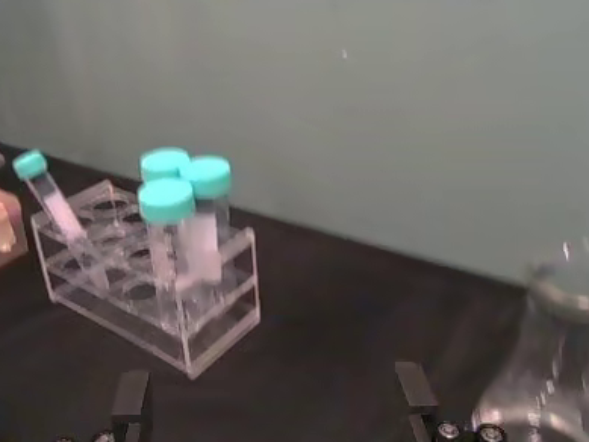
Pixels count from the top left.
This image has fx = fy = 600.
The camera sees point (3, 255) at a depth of 51 centimetres.
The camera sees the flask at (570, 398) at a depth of 26 centimetres.
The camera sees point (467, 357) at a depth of 41 centimetres.
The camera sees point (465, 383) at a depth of 39 centimetres.
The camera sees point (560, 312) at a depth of 23 centimetres.
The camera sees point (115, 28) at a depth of 106 centimetres.
